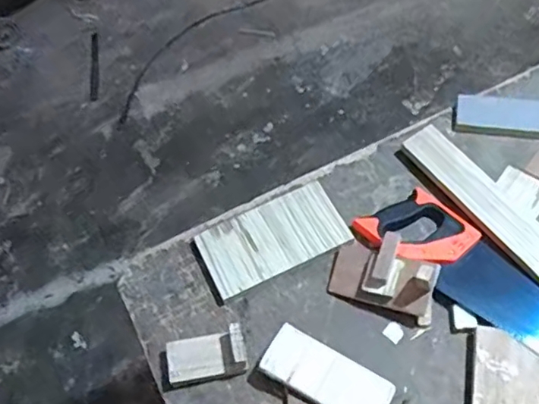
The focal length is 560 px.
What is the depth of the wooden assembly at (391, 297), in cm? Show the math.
Opposite edges: (332, 267), (432, 299)
Physical span: about 14.4 cm
Apparent span = sqrt((432 - 332)^2 + (299 - 267)^2) = 105 px
Distance = focal length * physical span / apparent span = 560 * 14.4 / 105 = 76.8 cm
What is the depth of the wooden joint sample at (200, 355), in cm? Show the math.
Opposite edges: (165, 368), (245, 346)
Physical span: about 10.9 cm
Apparent span = sqrt((245 - 165)^2 + (368 - 346)^2) = 83 px
Distance = focal length * physical span / apparent span = 560 * 10.9 / 83 = 73.5 cm
